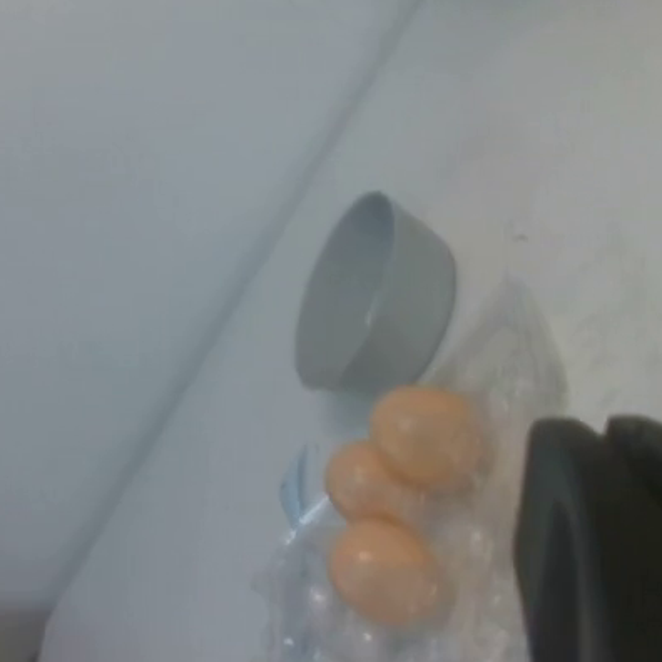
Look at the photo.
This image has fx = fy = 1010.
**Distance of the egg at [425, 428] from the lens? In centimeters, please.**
46.4 centimetres

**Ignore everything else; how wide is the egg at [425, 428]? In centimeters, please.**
5.2 centimetres

